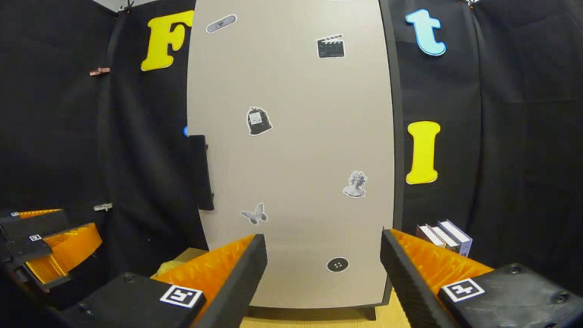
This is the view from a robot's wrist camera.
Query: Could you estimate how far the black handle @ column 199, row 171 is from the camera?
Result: ~400 mm
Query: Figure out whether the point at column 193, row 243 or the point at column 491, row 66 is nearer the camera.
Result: the point at column 491, row 66
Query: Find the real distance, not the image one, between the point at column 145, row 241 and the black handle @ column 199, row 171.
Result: ~807 mm
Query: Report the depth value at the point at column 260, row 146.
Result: ~380 mm
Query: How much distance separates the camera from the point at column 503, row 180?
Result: ~671 mm
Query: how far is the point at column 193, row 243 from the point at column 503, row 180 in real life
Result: ~1298 mm
